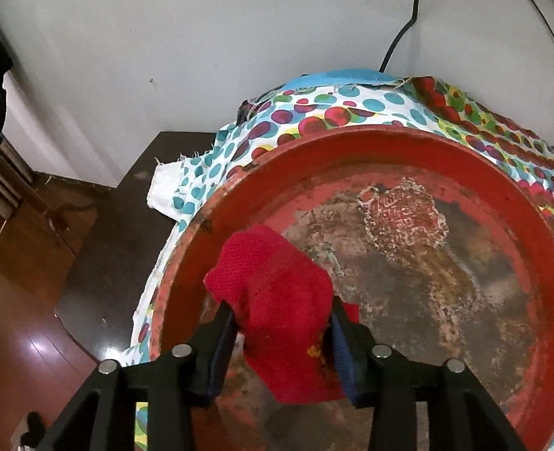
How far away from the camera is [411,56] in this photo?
0.848 ft

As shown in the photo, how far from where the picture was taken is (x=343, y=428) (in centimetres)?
11.8

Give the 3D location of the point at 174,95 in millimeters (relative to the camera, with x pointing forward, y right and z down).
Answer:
(464, -218, -277)

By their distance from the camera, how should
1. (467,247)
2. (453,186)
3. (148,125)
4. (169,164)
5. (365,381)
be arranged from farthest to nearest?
(148,125)
(169,164)
(453,186)
(467,247)
(365,381)

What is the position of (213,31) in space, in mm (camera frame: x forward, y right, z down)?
(319, -104, -316)

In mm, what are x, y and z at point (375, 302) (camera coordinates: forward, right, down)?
(160, 67, 52)

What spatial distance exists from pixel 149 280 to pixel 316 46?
0.427m

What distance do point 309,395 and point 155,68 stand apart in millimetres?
571

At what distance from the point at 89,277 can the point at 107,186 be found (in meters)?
0.859

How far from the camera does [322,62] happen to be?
0.322m

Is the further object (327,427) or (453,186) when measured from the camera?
(453,186)

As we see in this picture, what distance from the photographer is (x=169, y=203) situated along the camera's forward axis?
402mm

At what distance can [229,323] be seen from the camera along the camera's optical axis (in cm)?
9.1

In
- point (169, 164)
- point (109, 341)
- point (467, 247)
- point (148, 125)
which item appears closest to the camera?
point (467, 247)

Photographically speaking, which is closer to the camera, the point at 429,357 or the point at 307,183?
the point at 429,357

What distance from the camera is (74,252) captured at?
92.8 centimetres

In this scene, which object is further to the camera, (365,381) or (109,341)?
(109,341)

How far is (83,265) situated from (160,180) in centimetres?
22.7

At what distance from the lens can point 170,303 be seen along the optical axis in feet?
0.457

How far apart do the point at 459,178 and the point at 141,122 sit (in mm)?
685

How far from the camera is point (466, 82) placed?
0.246 metres

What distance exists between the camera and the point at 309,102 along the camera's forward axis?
10.04 inches

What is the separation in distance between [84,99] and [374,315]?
872 mm
